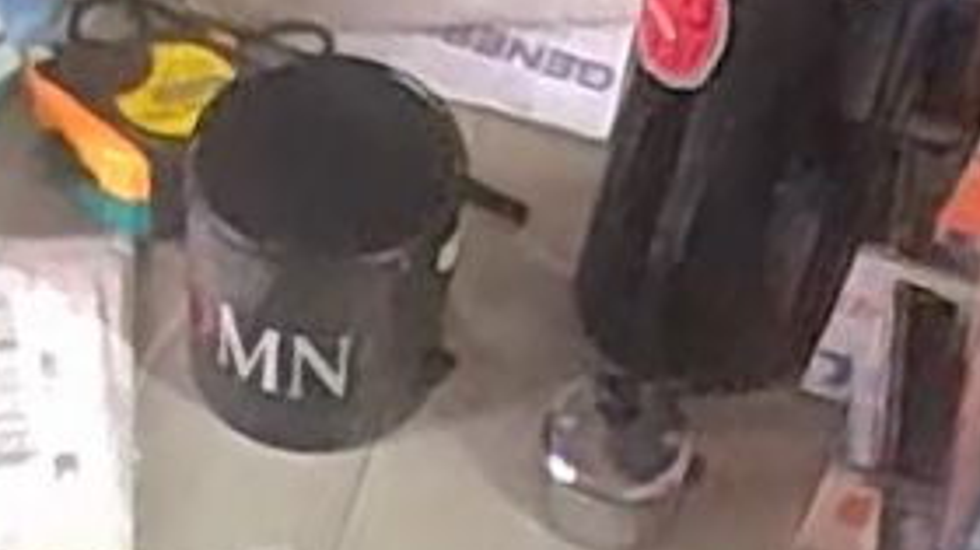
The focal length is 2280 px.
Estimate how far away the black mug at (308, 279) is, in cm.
71.3
